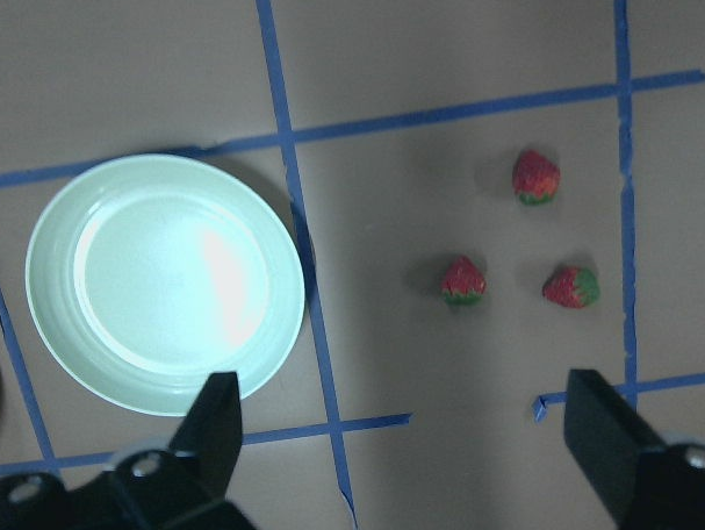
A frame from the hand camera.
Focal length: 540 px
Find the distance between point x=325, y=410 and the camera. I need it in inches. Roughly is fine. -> 17 in
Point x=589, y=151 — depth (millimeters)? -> 384 mm
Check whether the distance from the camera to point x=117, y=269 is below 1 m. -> yes
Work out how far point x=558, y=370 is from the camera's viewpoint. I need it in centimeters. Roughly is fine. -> 43 cm
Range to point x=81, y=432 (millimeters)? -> 448 mm
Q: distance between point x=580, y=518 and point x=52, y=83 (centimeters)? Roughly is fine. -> 54 cm
